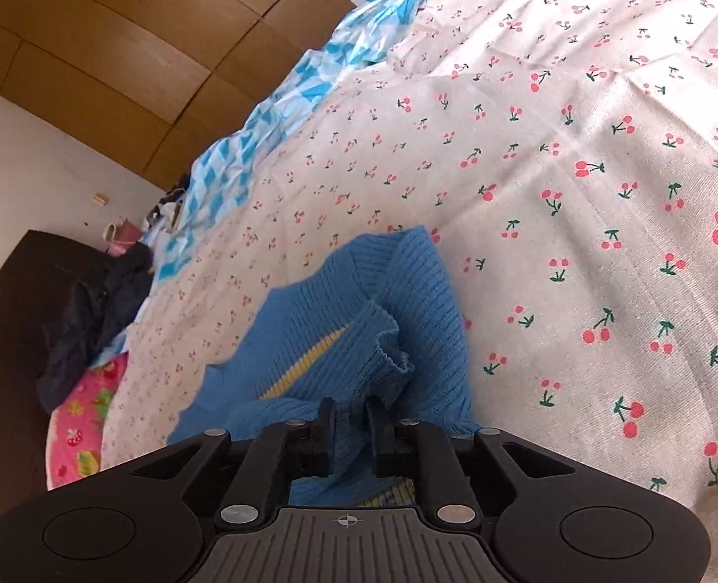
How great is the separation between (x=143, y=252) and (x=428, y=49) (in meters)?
1.008

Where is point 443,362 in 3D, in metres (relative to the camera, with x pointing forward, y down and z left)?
(0.151, 0.030, -0.036)

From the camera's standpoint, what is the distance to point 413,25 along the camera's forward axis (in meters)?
0.426

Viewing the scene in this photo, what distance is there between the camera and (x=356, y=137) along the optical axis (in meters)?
0.357

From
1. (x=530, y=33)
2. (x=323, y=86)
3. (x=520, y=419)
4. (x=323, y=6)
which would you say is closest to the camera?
(x=520, y=419)

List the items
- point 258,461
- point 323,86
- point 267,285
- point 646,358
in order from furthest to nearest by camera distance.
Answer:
point 323,86
point 267,285
point 646,358
point 258,461

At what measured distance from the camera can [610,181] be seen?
152 millimetres

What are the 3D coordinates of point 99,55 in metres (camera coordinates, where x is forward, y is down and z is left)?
(1.427, -1.429, 1.492)

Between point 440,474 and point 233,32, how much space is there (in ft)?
7.420

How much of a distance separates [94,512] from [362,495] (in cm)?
12.1

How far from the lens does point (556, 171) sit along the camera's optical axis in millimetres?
180

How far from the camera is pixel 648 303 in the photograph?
11.8cm

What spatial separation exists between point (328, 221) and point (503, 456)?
0.923 ft

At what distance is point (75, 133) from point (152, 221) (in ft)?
3.523

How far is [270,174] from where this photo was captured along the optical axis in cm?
44.8

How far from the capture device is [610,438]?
0.378ft

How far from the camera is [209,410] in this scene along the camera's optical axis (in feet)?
1.013

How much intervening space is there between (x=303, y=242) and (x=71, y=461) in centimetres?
67.2

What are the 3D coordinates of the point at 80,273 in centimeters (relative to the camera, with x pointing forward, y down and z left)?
(114.7, -9.1, 108.4)

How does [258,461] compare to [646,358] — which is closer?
[258,461]

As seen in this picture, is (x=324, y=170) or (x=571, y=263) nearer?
(x=571, y=263)

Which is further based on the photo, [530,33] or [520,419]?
[530,33]

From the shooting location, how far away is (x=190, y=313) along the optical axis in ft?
1.651
